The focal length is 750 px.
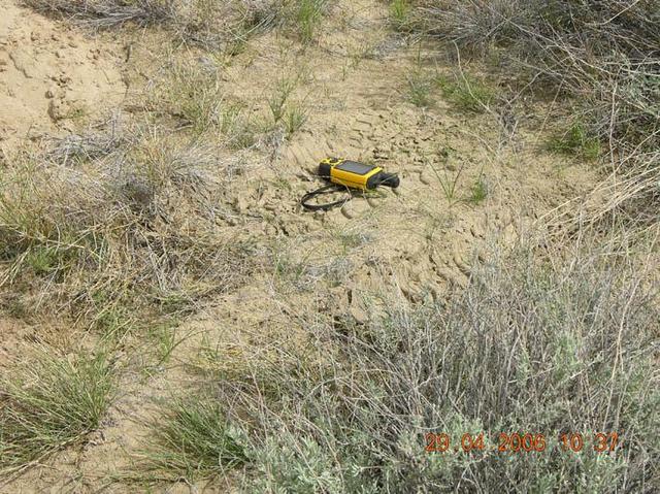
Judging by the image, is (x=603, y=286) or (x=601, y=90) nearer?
(x=603, y=286)

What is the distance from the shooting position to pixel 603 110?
391 centimetres

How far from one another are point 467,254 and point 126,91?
6.98ft

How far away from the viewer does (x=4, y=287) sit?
125 inches

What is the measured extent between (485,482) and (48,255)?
2073 millimetres

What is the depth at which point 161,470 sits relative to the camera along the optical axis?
2482 mm

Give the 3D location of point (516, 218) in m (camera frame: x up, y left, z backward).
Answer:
(0.13, -0.86, -3.46)

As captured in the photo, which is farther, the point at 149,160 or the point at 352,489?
the point at 149,160

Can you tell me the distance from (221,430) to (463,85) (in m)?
2.55

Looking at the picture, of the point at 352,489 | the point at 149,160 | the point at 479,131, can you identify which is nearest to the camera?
the point at 352,489

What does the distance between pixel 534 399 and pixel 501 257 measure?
79 cm

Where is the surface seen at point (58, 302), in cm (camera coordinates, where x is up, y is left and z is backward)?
(-23, 113, -311)

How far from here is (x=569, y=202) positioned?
3576 millimetres

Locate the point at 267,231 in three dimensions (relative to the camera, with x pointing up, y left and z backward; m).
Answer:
(0.07, 0.29, -3.42)

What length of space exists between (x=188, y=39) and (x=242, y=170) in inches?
49.1

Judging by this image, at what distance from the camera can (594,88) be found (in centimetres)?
401

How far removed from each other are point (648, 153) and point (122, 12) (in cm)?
309

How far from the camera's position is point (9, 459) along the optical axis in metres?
2.54

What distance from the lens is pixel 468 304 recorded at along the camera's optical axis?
2.46 m

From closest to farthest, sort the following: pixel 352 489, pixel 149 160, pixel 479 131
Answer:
1. pixel 352 489
2. pixel 149 160
3. pixel 479 131

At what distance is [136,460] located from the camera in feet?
8.29

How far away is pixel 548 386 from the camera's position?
2145 millimetres

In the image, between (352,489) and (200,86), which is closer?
(352,489)
